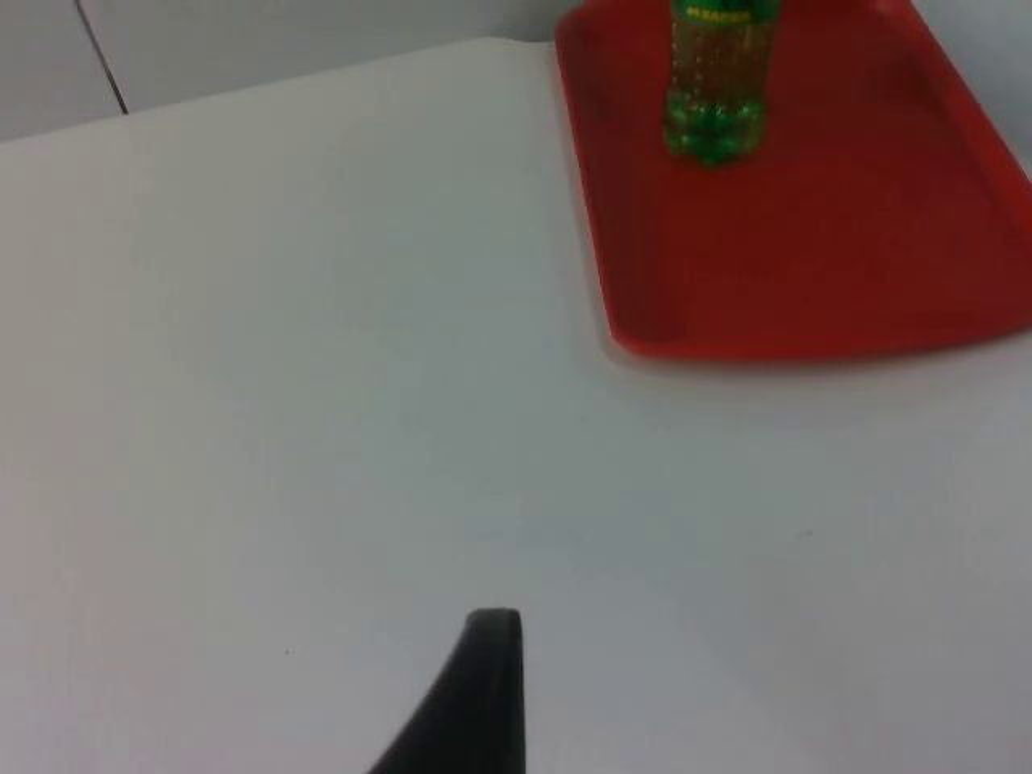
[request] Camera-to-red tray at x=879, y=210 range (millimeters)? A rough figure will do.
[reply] 587 millimeters
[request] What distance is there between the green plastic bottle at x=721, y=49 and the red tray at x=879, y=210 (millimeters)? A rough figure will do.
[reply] 133 millimeters
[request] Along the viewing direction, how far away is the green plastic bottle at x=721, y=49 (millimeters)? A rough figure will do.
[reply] 564 millimeters
